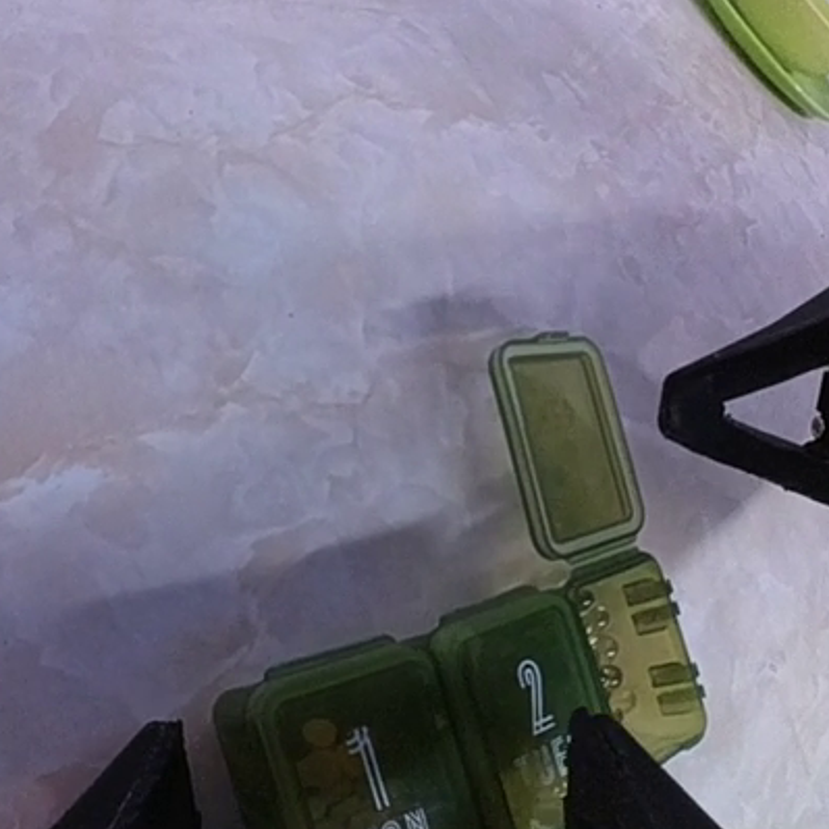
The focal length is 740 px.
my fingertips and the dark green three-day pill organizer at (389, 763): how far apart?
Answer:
0.3 in
